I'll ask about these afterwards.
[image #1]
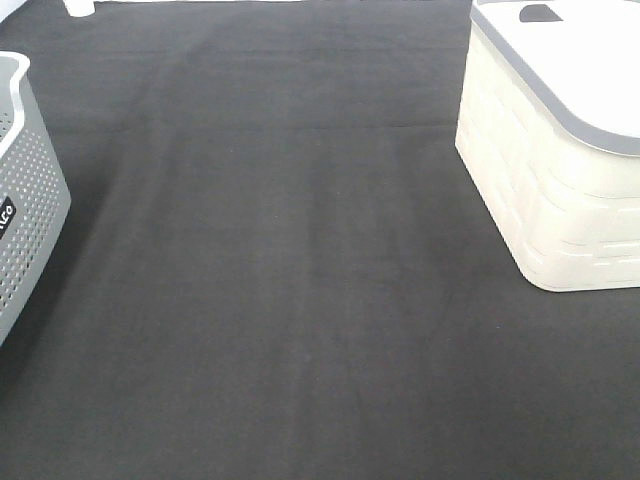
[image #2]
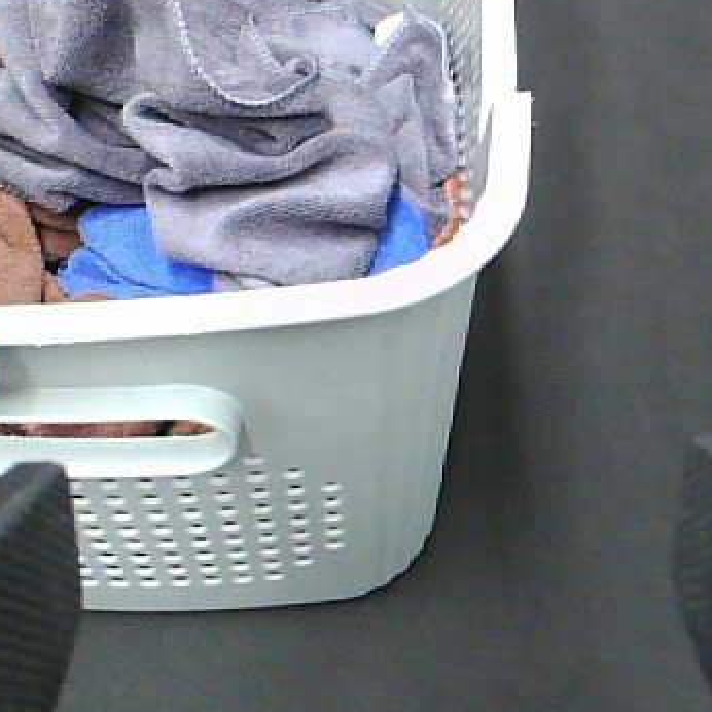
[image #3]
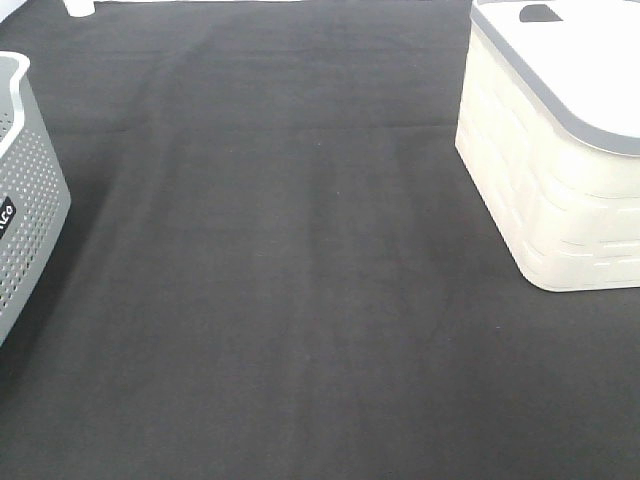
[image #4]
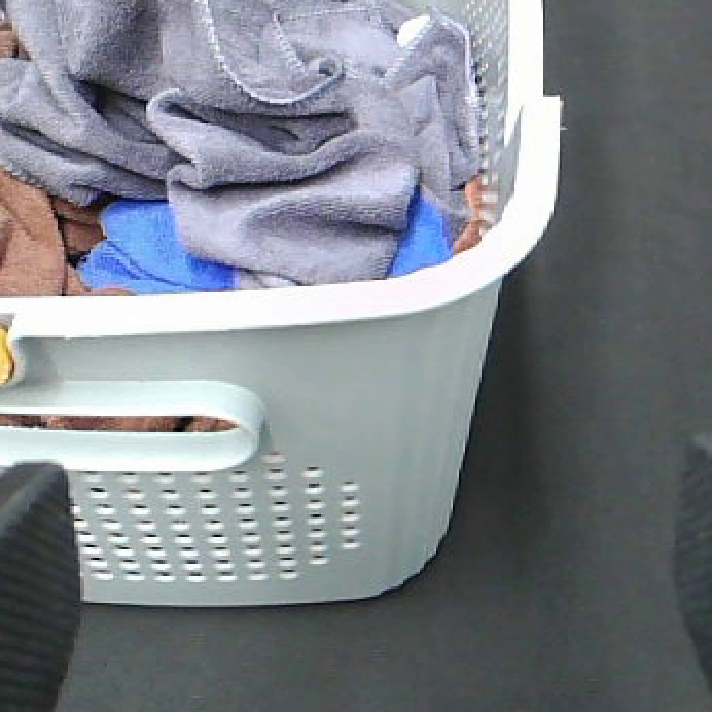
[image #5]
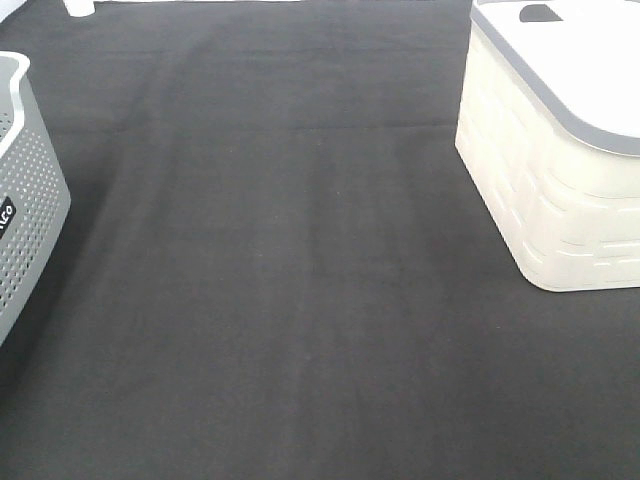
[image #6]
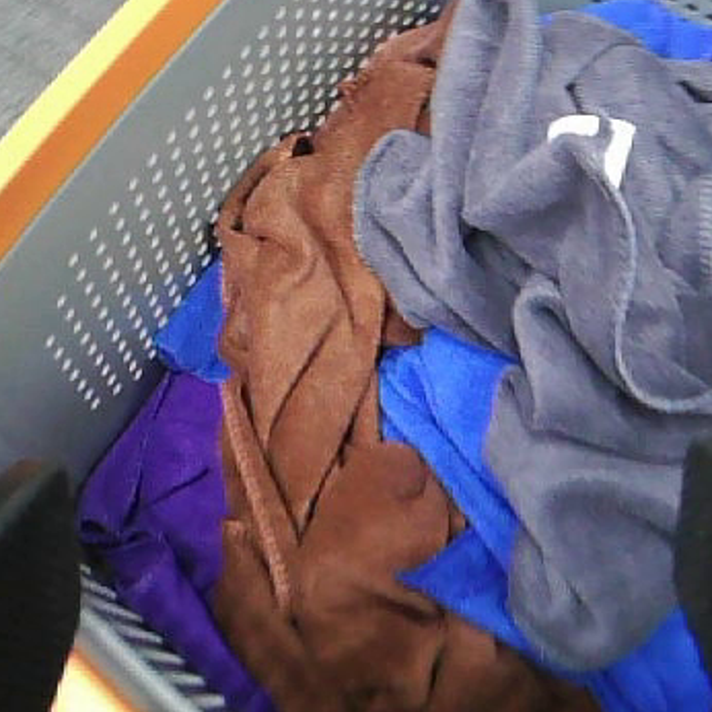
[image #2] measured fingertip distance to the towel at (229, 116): 28.3cm.
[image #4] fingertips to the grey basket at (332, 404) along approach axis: 12.3cm.
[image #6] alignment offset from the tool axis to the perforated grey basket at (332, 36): Left: 0.9cm, up: 1.1cm.
